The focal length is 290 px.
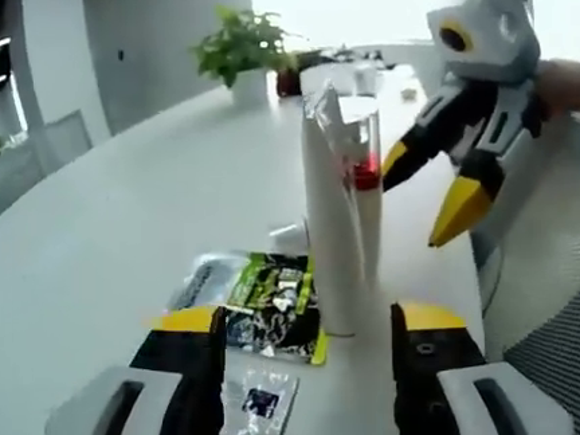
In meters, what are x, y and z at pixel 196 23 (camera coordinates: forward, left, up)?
(1.990, 0.851, 1.680)

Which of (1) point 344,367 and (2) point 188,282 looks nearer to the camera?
(1) point 344,367

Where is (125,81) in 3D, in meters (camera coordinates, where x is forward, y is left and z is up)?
(2.455, 1.812, 1.416)

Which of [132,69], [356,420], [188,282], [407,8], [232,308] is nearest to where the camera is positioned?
[356,420]

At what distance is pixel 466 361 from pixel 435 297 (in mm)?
180

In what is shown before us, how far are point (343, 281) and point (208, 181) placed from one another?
15.07 inches

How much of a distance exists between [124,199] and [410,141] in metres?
0.493

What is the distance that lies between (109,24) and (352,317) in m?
3.510

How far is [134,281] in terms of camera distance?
0.295m

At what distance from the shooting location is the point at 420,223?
1.008ft

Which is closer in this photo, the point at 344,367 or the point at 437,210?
the point at 344,367

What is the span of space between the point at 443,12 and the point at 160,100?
9.718 ft

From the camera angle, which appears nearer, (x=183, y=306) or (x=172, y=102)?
(x=183, y=306)

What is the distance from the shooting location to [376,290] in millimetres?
244

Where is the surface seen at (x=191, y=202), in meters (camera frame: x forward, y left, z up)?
(0.430, 0.155, 0.022)

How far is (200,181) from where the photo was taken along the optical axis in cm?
48.2

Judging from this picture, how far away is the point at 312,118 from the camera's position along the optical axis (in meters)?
0.092

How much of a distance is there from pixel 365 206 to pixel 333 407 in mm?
142

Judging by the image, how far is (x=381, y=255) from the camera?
0.280 meters

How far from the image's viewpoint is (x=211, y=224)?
0.371 m

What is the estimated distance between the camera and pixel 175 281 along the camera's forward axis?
0.954 ft

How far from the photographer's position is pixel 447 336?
7.8 centimetres

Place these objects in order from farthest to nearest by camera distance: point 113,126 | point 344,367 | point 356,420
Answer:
point 113,126
point 344,367
point 356,420
